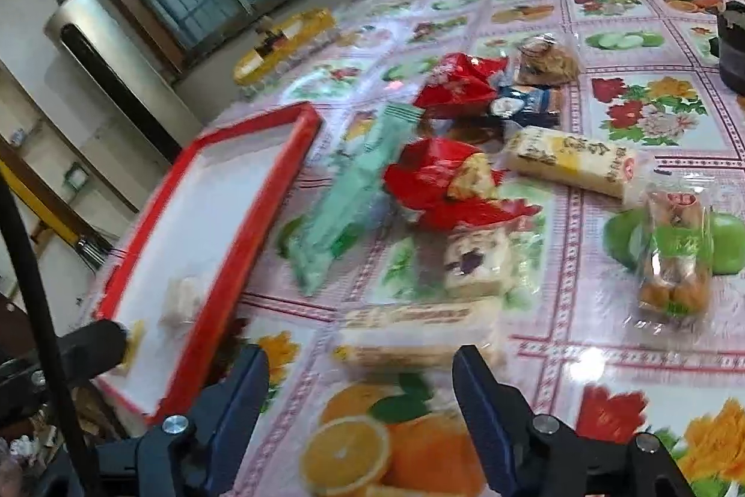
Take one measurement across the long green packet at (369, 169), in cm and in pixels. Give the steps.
Physical size ≈ 12.8 cm
Edge pixels: (295, 275), (414, 106)
Size in pixels = √((414 - 295)² + (275 - 106)²) = 207 px
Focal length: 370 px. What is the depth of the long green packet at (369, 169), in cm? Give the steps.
Depth = focal length × physical size / size in pixels = 370 × 12.8 / 207 = 22.9 cm
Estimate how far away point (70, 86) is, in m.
1.53
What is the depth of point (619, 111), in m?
0.20
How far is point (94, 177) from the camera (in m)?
1.67
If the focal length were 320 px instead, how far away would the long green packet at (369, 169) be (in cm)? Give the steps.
Depth = focal length × physical size / size in pixels = 320 × 12.8 / 207 = 19.8 cm
